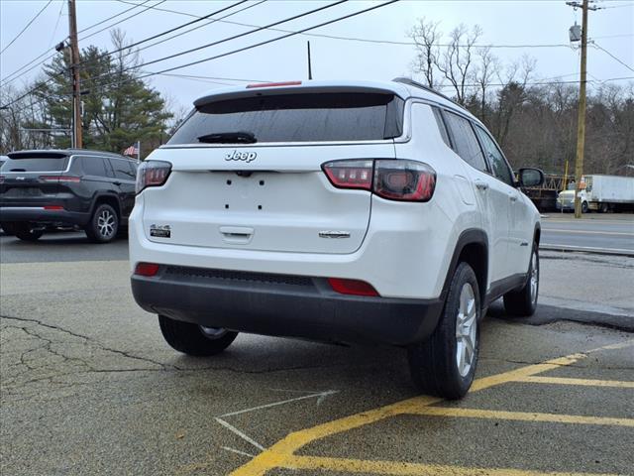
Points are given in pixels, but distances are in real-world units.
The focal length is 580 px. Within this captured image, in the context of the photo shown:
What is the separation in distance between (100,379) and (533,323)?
3.96 metres

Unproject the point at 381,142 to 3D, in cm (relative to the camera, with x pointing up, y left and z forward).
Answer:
(49, -33, 297)

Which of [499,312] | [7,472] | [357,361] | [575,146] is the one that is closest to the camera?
[7,472]

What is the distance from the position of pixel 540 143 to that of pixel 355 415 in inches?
2448

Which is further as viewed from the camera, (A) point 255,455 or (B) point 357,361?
(B) point 357,361

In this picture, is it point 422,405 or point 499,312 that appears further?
point 499,312

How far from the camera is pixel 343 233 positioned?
2922mm

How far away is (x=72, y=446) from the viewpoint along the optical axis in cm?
292

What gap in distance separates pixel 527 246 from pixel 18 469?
14.5ft

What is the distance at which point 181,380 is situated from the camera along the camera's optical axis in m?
3.87

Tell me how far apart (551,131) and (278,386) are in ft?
206

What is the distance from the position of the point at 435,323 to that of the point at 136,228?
1876 millimetres

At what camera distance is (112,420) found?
322cm

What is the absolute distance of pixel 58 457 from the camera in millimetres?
2811

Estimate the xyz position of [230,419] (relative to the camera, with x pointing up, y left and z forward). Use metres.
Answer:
(-1.01, 0.48, 3.23)

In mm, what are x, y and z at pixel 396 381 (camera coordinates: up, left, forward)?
(-956, -533, 3875)

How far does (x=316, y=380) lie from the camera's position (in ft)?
12.8

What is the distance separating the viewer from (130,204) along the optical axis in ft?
40.9

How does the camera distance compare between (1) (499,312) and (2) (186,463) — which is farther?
(1) (499,312)

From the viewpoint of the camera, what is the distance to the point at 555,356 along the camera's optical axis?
4.55 metres

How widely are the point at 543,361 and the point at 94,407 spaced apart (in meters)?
3.18

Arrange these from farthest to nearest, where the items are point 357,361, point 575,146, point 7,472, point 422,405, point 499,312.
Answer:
point 575,146 > point 499,312 > point 357,361 > point 422,405 > point 7,472

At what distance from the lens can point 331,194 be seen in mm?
2959
